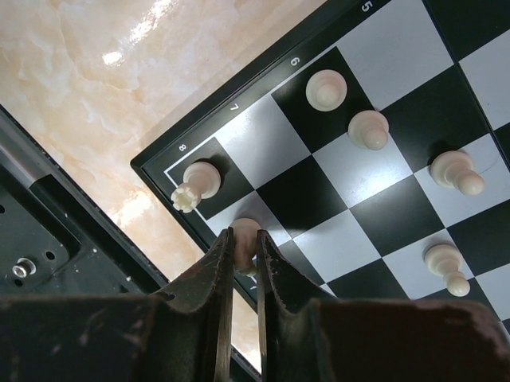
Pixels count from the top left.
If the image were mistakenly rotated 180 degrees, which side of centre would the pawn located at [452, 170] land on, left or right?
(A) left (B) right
A

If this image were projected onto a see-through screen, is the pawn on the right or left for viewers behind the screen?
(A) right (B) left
B

